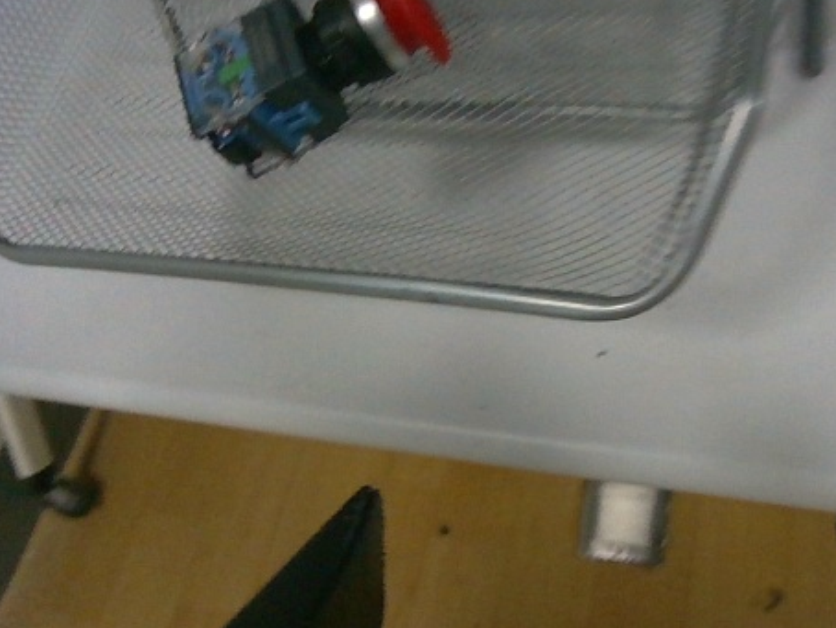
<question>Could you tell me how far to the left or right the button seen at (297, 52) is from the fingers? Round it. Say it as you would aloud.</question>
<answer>Left three inches</answer>
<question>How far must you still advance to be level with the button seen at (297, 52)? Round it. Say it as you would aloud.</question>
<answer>Six inches</answer>
